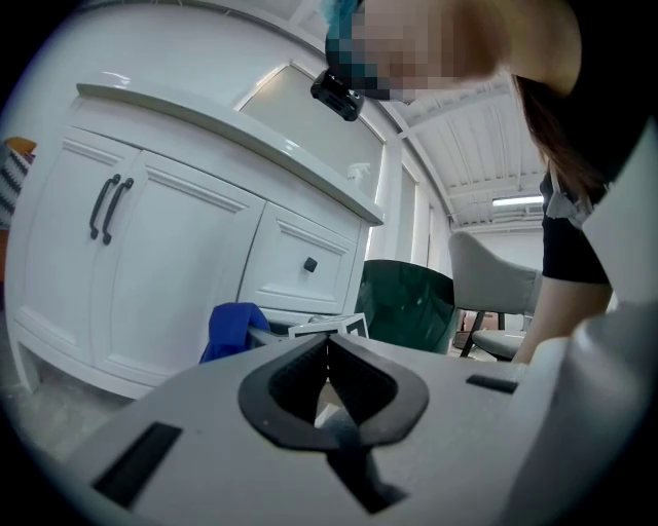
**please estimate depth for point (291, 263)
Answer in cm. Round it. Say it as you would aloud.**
Thirty-six centimetres

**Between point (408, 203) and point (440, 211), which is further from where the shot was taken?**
Point (440, 211)

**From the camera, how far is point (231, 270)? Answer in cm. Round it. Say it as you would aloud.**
Twenty-eight centimetres

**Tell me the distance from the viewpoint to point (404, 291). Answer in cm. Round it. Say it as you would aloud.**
Seventy centimetres

